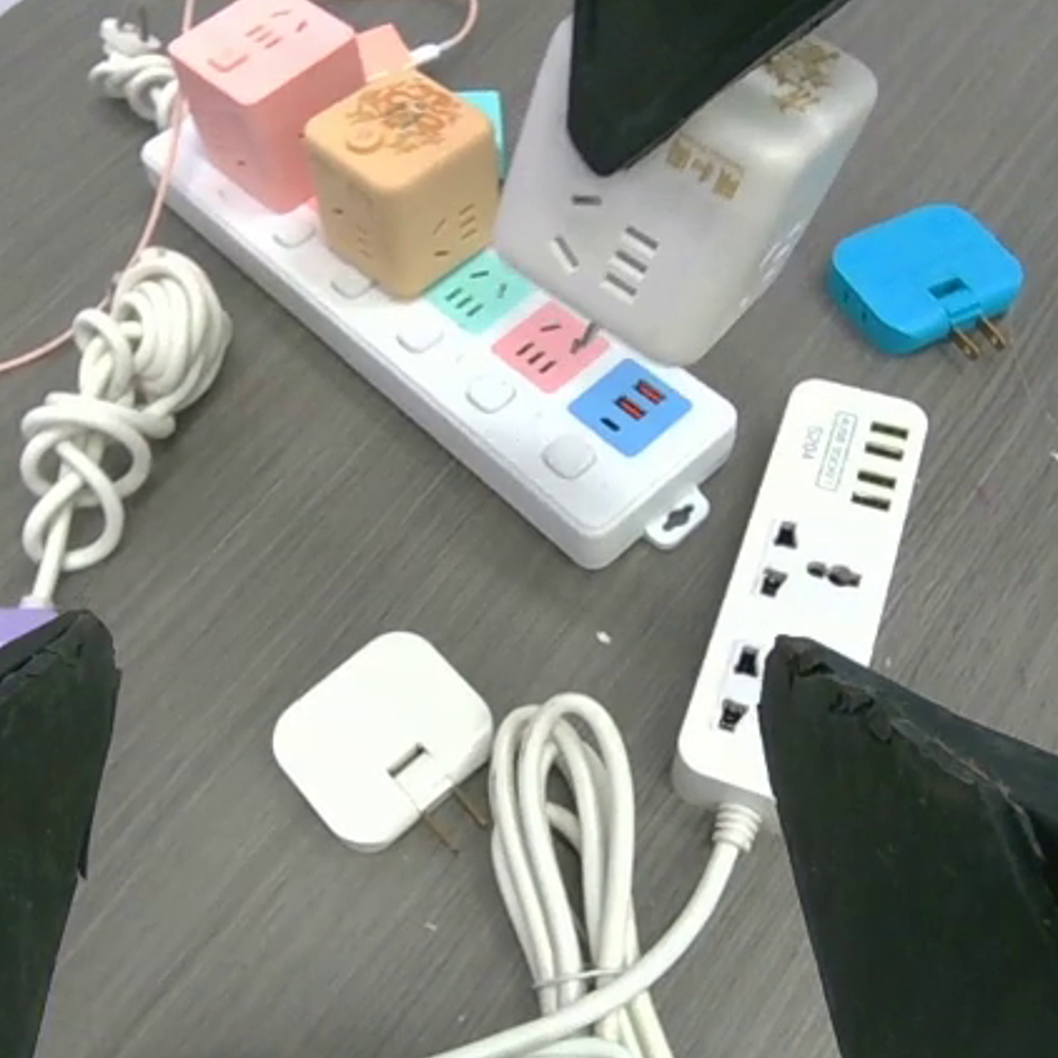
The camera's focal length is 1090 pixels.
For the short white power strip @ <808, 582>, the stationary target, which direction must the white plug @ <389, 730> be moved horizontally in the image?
right
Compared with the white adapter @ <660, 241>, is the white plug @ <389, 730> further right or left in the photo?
left
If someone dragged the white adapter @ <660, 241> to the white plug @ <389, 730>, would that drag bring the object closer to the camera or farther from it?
farther
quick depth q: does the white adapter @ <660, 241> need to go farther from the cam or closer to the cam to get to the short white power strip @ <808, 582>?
farther
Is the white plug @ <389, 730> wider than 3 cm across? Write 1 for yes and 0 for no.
1
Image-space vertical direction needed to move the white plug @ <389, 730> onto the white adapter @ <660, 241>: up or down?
up
